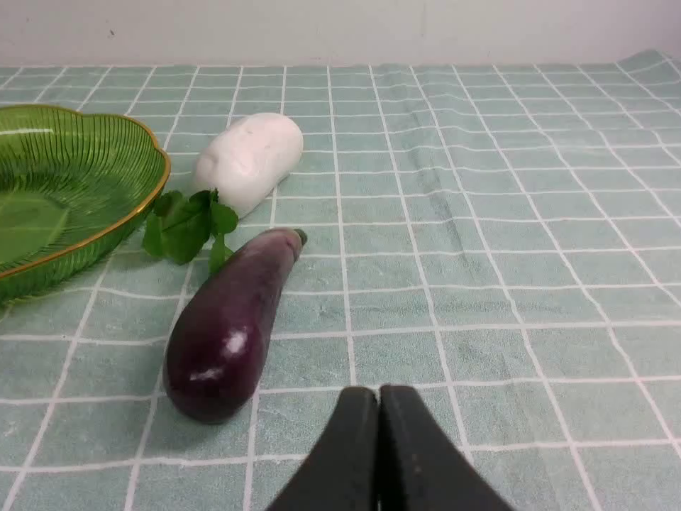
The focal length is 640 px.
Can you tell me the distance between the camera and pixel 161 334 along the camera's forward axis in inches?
13.65

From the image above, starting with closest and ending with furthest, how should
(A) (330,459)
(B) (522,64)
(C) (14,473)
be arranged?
(A) (330,459), (C) (14,473), (B) (522,64)

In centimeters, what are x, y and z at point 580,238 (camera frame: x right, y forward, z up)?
(16.2, 43.0, 1.2)

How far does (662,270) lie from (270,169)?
26.0cm

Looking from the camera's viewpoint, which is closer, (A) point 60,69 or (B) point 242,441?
(B) point 242,441

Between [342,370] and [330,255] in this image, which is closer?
[342,370]

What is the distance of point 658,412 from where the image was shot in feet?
0.98

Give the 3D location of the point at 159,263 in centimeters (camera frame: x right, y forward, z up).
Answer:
(-11.2, 40.2, -0.5)

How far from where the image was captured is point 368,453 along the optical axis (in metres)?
0.09

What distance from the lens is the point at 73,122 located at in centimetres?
51.1

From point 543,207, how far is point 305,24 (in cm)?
38.1

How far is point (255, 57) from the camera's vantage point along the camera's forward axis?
0.74 meters

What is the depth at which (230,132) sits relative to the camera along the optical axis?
432mm

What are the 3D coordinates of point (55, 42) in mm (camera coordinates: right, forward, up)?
(-312, 723, 233)

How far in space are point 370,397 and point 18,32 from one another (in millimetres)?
750

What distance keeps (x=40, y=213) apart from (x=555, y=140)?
41.8 cm

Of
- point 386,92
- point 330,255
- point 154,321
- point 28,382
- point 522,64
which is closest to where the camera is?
point 28,382

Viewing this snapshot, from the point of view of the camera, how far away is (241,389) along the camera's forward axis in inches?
11.00

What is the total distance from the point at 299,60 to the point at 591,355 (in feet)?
1.71

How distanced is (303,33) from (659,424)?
569 millimetres

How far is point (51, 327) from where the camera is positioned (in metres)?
0.35

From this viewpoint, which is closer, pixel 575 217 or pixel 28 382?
pixel 28 382

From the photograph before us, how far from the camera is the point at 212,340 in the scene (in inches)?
10.98
